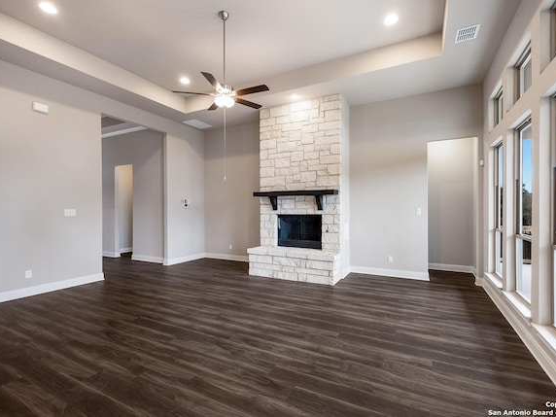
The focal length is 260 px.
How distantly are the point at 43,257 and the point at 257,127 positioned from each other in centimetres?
465

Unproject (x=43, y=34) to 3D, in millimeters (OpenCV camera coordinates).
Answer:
(-3186, -2371, 3717)

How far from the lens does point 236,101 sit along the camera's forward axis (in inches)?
147

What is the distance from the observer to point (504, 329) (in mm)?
2655

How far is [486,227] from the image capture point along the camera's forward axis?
393 cm

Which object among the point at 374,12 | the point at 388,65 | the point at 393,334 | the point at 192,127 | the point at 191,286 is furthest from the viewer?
the point at 192,127

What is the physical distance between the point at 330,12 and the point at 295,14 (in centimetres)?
44

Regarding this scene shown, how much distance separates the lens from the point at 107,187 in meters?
7.62

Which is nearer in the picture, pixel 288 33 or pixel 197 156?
pixel 288 33

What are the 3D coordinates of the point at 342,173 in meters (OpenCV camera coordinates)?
(1.20, -0.64, 4.76)

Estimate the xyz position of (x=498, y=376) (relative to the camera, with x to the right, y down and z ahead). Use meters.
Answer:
(1.68, 1.28, 1.91)

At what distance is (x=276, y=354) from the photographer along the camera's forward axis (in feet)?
7.67

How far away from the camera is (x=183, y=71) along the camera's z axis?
471 centimetres

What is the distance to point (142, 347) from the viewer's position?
2.53m

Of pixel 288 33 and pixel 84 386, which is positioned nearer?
pixel 84 386

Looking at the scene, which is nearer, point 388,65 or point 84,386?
point 84,386

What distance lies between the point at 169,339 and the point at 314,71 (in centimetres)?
435

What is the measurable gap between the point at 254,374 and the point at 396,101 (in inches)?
195

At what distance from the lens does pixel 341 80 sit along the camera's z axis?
164 inches

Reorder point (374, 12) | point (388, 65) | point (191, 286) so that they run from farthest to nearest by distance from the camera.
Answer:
point (191, 286) > point (388, 65) > point (374, 12)

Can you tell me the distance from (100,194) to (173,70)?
8.69ft

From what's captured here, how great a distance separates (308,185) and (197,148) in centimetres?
358

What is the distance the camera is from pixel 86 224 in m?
4.82
